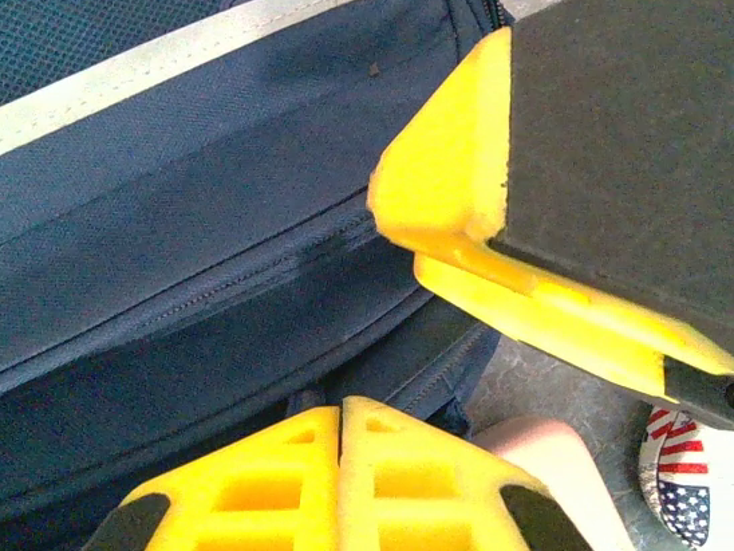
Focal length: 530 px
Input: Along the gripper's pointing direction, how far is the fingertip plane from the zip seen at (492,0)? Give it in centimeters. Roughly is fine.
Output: The zip seen at (492,0) is 11 cm ahead.
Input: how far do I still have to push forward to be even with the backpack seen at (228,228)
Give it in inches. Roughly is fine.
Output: 2 in from the fingertips.
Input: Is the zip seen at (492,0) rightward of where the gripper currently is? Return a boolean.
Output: true
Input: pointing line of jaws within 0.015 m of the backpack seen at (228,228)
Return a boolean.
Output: false
